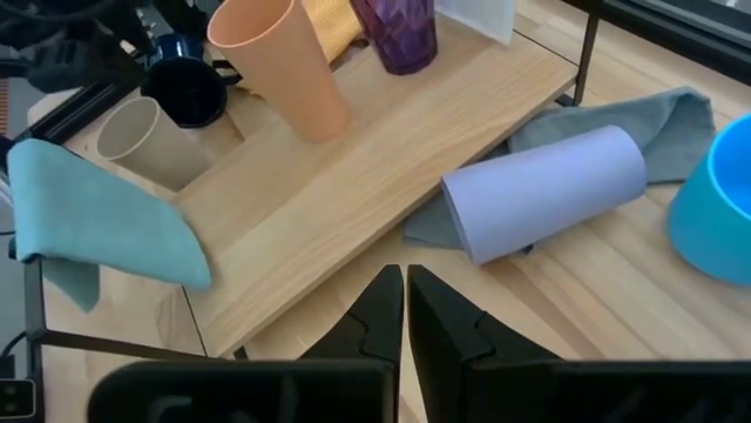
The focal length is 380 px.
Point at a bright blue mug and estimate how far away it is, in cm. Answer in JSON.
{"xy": [710, 207], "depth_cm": 22.3}
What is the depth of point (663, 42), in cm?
35.5
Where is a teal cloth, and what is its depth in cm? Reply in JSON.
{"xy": [92, 222], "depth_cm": 27.8}
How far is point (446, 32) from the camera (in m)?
0.40
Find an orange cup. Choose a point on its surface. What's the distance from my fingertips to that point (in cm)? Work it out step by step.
Where the fingertips would meet: pixel (409, 280), depth ≈ 10.9 cm
Orange cup: pixel (254, 25), depth ≈ 32.1 cm
Ahead = object depth - fingertip depth = 32.1 - 10.9 = 21.2 cm
Right of the fingertips ≈ -11.0 cm
Down from the fingertips ≈ -17.9 cm
Straight-line distance = sqrt(ahead^2 + right^2 + down^2) = sqrt(21.2^2 + (-11.0)^2 + (-17.9)^2) = 29.8 cm
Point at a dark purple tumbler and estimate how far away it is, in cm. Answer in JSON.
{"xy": [397, 21], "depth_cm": 34.1}
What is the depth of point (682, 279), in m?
0.28
